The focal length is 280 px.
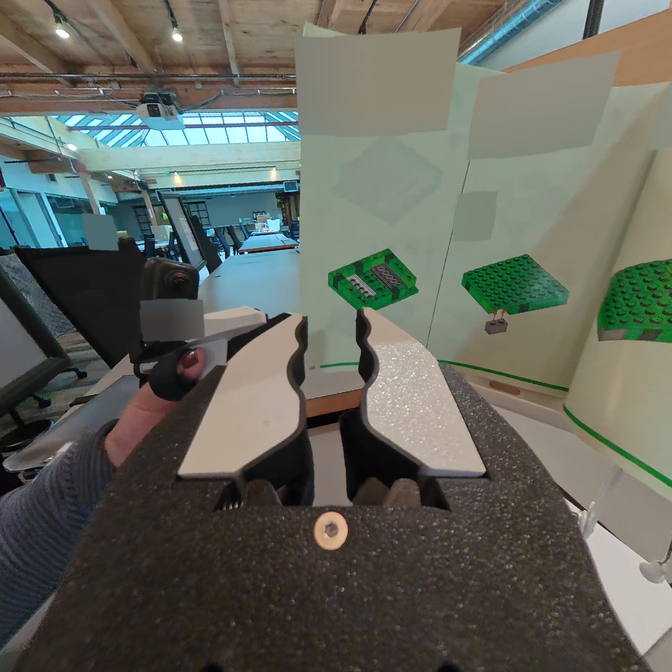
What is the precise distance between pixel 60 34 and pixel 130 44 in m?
0.690

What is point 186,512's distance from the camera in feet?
0.184

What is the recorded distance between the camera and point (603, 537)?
254mm

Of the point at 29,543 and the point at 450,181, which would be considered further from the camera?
the point at 29,543

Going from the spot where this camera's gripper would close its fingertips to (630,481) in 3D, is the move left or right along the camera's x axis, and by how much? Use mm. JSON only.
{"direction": "right", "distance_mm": 321}

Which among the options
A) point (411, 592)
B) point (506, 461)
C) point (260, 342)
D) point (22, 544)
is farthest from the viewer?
point (22, 544)

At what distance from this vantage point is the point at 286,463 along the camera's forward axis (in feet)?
0.234

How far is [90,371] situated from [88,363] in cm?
22.6

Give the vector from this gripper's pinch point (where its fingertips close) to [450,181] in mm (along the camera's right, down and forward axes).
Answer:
(68, -80, 19)

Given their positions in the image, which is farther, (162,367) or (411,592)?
(162,367)

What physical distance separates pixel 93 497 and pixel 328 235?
253 mm

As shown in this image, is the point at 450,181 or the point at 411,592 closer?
the point at 411,592

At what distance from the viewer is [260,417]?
0.248 feet

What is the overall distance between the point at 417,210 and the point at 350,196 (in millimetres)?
41

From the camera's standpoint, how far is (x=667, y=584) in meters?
0.220

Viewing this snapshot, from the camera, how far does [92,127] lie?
4.998 meters

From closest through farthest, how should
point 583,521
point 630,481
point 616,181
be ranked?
point 616,181 < point 583,521 < point 630,481

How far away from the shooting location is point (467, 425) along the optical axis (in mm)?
73

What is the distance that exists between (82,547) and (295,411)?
0.155 ft

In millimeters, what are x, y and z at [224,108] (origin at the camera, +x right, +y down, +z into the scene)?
(-1895, -3883, 4809)

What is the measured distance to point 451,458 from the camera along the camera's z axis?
66 mm

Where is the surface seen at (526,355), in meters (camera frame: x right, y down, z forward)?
(0.129, 0.013, 0.191)

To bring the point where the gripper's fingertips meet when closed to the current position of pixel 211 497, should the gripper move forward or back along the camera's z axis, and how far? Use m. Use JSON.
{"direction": "back", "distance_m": 0.085}

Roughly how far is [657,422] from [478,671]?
0.138 metres

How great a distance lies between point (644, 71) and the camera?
0.151 m

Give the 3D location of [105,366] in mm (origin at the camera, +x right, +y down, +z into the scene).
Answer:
(-1955, 257, 2395)

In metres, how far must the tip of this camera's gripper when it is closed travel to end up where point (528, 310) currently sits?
0.138
